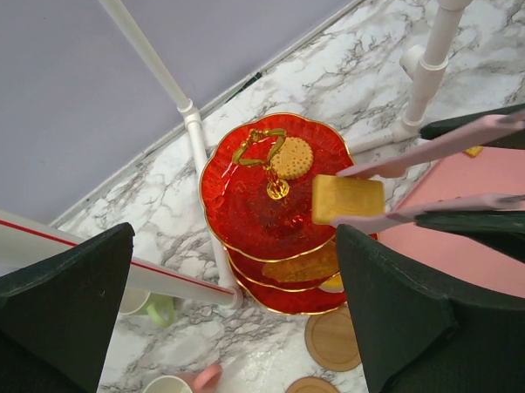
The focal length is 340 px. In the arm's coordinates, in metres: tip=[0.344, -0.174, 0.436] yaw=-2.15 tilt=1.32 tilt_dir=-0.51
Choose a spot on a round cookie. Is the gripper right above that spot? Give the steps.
Round cookie: pixel (291, 162)
Where the gripper would land: (311, 312)
Offset right in the image ≈ 0.006 m (measured parallel to the ground, though from here the point appears left of the landing spot)
Offset up in the image ≈ 0.131 m
Image right, in the arm's axes = (cos(yaw), sin(yaw)) = (cos(-2.15), sin(-2.15)) = (-0.547, -0.837)
Image up, in the arm's axes = (-sin(yaw), cos(yaw)) = (0.837, -0.547)
Move = offset right × image right + offset up × image up = 0.006 × (-0.547, -0.837) + 0.131 × (0.837, -0.547) = (0.106, -0.077) m
Target = tip + move = (0.344, -0.174) + (0.106, -0.077) = (0.450, -0.251) m
Distance to move = √(0.106² + (-0.077)²) = 0.131 m
Lined up (within 0.02 m)? 0.131 ≥ 0.02, so no
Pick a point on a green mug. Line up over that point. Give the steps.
Green mug: pixel (138, 301)
Where the gripper would land: (311, 312)
Offset right in the image ≈ -0.260 m
Offset up in the image ≈ 0.018 m
Image right, in the arm's axes = (cos(yaw), sin(yaw)) = (cos(-2.15), sin(-2.15)) = (-0.547, -0.837)
Image up, in the arm's axes = (-sin(yaw), cos(yaw)) = (0.837, -0.547)
Move = offset right × image right + offset up × image up = -0.260 × (-0.547, -0.837) + 0.018 × (0.837, -0.547) = (0.157, 0.208) m
Target = tip + move = (0.344, -0.174) + (0.157, 0.208) = (0.501, 0.034) m
Distance to move = √(0.157² + 0.208²) = 0.261 m
Lined up before moving (within 0.02 m)? 0.261 ≥ 0.02, so no
